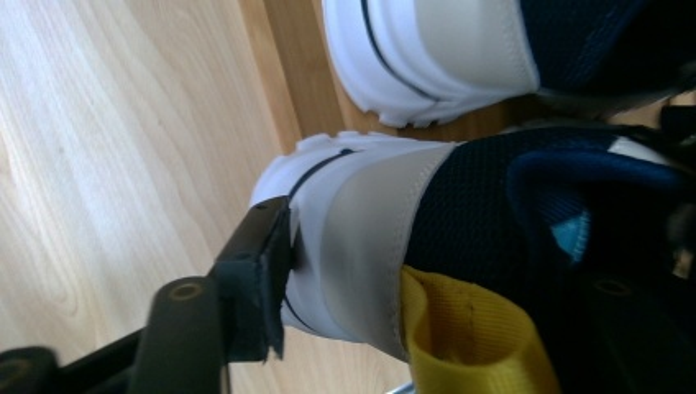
Could you estimate how far pixel 232,171 is from the camera? [cm] Roughly is fine. Answer: around 32 centimetres
Estimate how far from the lens pixel 114,325 is. [cm] Roughly is fine. Answer: around 31 centimetres
What's the distance to pixel 338,61 from the camera position? [cm] Roughly is fine. Answer: around 14 centimetres
